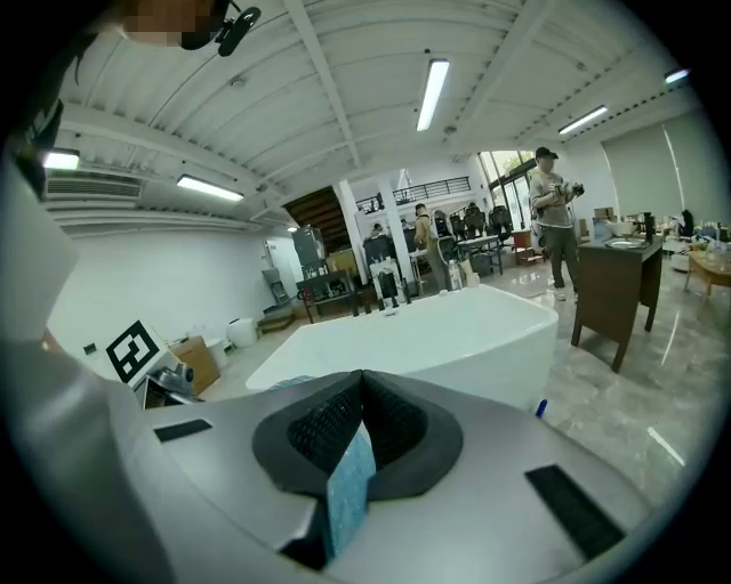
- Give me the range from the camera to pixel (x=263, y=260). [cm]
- ~434.3 cm.
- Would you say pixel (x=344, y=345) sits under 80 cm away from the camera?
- No.
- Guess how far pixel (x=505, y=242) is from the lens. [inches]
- ~140.4 in.
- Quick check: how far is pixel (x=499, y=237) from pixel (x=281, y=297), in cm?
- ~578.0 cm.
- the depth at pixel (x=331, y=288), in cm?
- ~345.6 cm.
